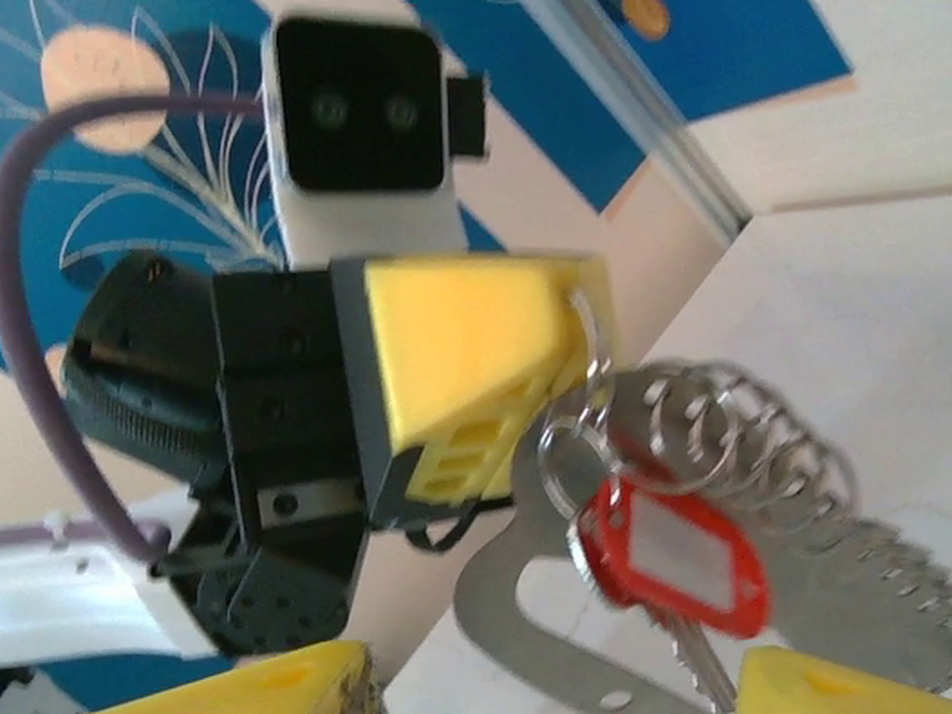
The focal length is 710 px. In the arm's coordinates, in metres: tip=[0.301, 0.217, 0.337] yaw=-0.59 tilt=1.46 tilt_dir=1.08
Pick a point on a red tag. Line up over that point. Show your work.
Red tag: at (678, 557)
Where the gripper would land: below the image
Error right in the image ~ 0.010 m
Error up in the image ~ 0.031 m
Image right, in the arm's axes = (cos(yaw), sin(yaw)) = (cos(-0.59), sin(-0.59)) = (0.831, -0.556)
Image up, in the arm's axes = (-sin(yaw), cos(yaw)) = (0.556, 0.831)
Move = error right * image right + error up * image up = 0.010 * (0.831, -0.556) + 0.031 * (0.556, 0.831) = (0.026, 0.020) m
New position = tip + move = (0.301, 0.217) + (0.026, 0.020) = (0.327, 0.237) m
Length of the move = sqrt(0.026**2 + 0.020**2) = 0.033 m
Lined up already (within 0.02 m)? 0.033 >= 0.02, so no
